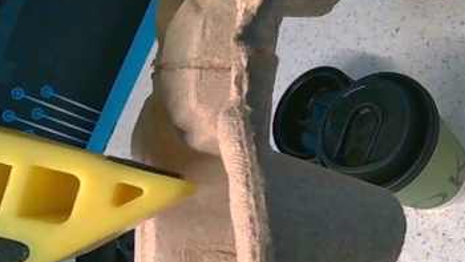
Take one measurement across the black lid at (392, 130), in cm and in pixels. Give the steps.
Physical size ~ 7.9 cm
Endpoints: (328, 109), (435, 145)
Size in pixels = sqrt((435 - 328)**2 + (145 - 109)**2) = 113 px
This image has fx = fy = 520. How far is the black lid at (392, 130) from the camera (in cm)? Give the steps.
Distance from the camera = focal length * physical size / size in pixels = 520 * 7.9 / 113 = 36.4 cm
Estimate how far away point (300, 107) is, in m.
0.495
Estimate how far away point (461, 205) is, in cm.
41.3
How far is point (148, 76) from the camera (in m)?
0.772
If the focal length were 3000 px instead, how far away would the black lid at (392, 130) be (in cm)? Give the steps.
Distance from the camera = focal length * physical size / size in pixels = 3000 * 7.9 / 113 = 209.7 cm
